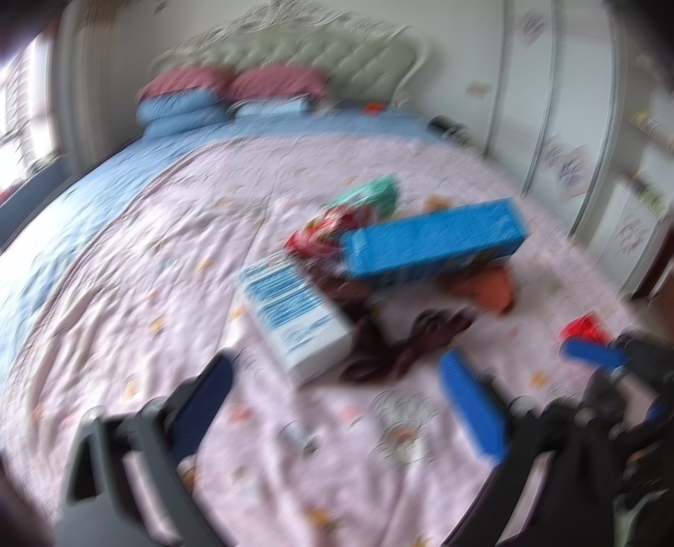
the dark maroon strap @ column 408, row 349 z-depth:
7 in
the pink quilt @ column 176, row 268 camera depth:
11 in
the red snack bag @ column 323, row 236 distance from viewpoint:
10 in
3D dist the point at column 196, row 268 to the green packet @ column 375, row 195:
9 in
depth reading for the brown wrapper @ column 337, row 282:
7 in
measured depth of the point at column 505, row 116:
60 in
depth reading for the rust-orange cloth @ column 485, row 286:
9 in
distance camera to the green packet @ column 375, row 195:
13 in
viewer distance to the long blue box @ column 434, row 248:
8 in
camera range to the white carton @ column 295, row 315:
7 in
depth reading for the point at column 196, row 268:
11 in
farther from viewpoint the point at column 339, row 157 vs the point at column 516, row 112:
the point at column 516, row 112
